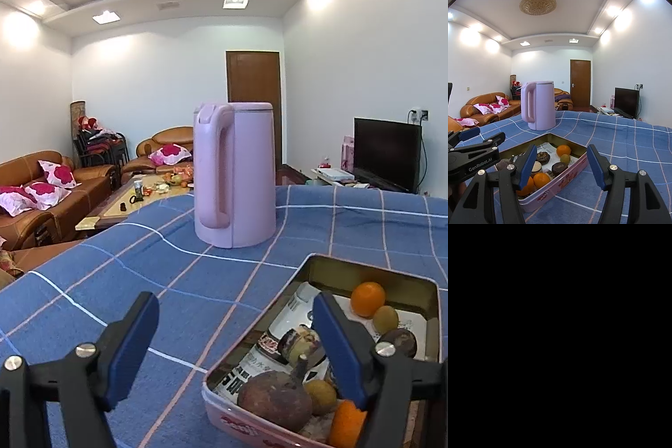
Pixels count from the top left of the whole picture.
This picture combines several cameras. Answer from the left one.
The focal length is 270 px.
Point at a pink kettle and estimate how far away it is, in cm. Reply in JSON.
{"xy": [235, 174], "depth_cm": 36.8}
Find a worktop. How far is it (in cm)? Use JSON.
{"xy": [163, 277], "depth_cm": 33.0}
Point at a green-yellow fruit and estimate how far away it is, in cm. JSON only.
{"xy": [386, 318], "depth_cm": 21.4}
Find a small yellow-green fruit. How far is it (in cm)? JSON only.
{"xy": [320, 395], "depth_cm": 15.2}
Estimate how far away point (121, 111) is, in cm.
374.1
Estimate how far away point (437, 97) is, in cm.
116.3
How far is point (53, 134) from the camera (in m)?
3.064
